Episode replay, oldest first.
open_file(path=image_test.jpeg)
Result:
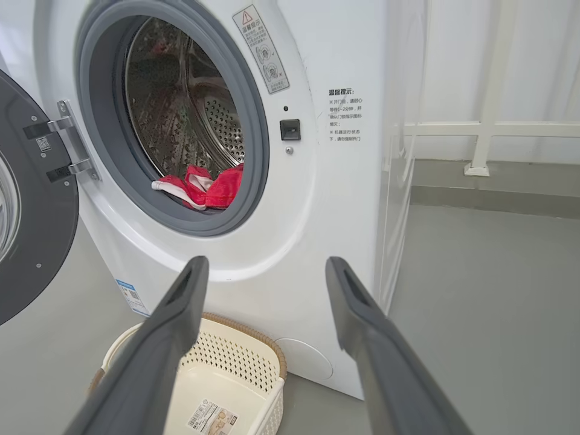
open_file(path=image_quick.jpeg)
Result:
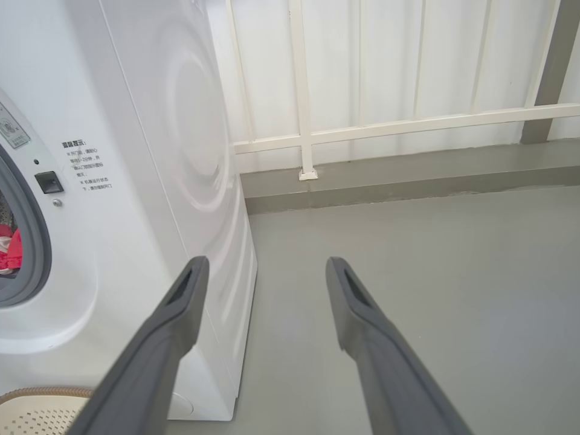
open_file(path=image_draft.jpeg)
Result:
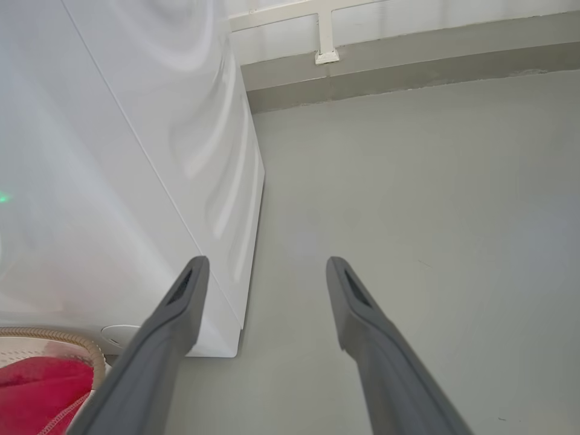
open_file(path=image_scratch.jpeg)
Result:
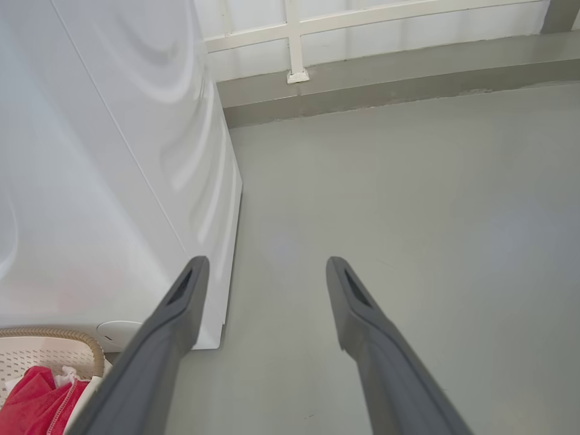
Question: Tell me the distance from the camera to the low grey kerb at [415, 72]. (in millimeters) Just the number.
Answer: 878

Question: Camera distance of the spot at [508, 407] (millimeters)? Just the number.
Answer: 365

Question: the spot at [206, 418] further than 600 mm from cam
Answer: no

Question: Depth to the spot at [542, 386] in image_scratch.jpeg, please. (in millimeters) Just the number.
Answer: 376

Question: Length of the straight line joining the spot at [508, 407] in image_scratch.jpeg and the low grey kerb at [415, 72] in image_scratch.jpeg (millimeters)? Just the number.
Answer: 823

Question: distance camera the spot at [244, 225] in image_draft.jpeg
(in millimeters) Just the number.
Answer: 457

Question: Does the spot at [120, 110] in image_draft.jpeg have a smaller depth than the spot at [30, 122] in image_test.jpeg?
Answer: yes

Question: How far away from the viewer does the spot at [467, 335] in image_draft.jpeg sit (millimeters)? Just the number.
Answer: 395

